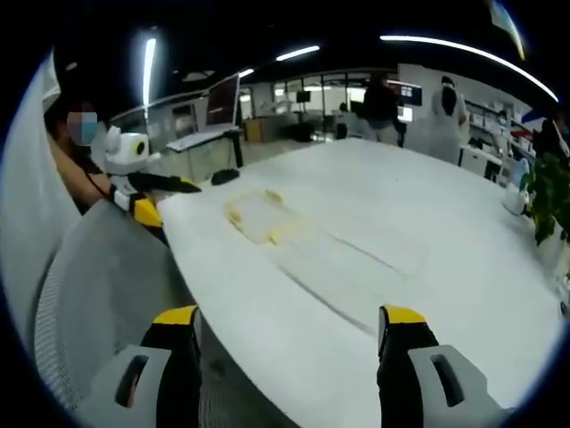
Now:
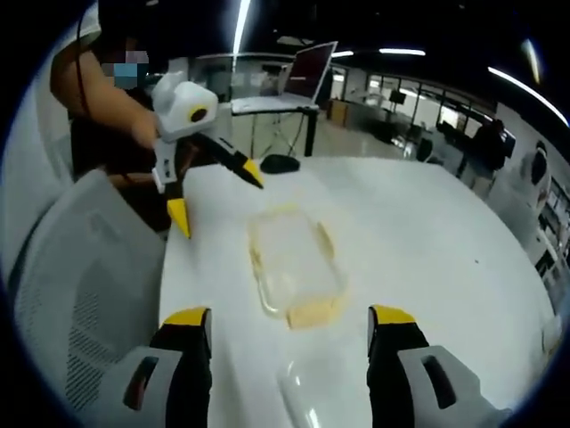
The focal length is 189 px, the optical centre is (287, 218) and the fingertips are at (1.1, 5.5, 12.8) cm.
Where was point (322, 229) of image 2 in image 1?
[270, 192]
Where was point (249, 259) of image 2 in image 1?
[230, 223]
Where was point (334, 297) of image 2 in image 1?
[293, 222]
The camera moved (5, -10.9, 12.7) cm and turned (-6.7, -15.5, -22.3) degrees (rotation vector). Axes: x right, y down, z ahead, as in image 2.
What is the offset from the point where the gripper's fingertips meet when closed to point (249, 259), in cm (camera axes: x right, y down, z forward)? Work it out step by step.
Same point in image 1: (230, 223)
Lens distortion: small
Corrected for the turn = (230, 223) rotated by (6.7, 15.5, 22.3) degrees = (288, 190)
Disparity in y = 190 - 259 = -69 px
Pixels from centre = 190 - 218 = -28 px
Depth = (focal length * move down - pixels from centre * move ahead) / disparity = (189 * (-10.9) - (-28) * 12.7) / (-69) = (-2060.1 - (-355.6)) / (-69) = -1704.5 / (-69) = 24.7 cm
Right of the camera: about -5.1 cm
Down from the camera: about 5.4 cm
From the fingertips = (right, down, depth) - fingertips = (-5.1, 5.4, 24.7) - (1.1, 5.5, 12.8) = (-6.2, -0.1, 11.9) cm
If I closed now, would that point be between the fingertips? no
